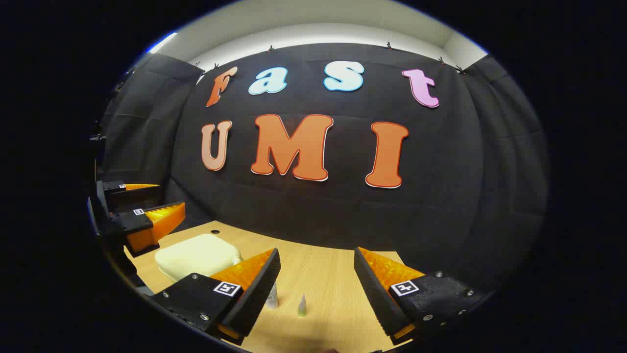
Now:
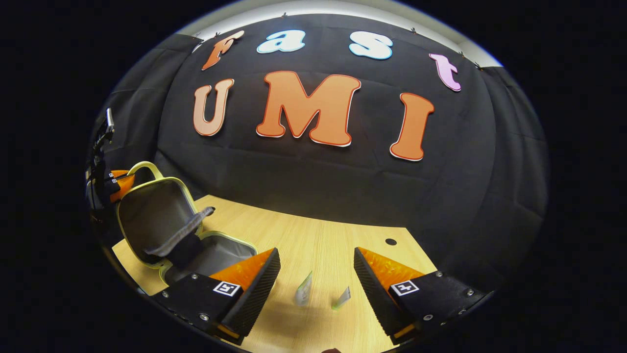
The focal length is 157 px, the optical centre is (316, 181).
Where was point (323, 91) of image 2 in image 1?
[302, 131]
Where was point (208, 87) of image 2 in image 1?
[212, 126]
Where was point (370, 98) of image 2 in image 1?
[343, 133]
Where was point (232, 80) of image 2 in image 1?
[230, 122]
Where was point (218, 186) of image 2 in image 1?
[223, 213]
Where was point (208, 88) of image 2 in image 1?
[212, 126]
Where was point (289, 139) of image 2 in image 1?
[277, 176]
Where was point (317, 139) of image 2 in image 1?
[299, 176]
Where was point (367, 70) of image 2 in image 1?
[340, 104]
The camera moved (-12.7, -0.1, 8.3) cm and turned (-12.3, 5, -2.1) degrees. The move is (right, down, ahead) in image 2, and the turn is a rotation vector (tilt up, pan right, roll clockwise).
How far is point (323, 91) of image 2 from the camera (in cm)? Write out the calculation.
Same point in image 1: (302, 131)
Lens distortion: too large to triangulate
Depth ≈ 48.4 cm
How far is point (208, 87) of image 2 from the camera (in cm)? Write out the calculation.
Same point in image 1: (212, 126)
Lens distortion: too large to triangulate
Depth ≈ 50.1 cm
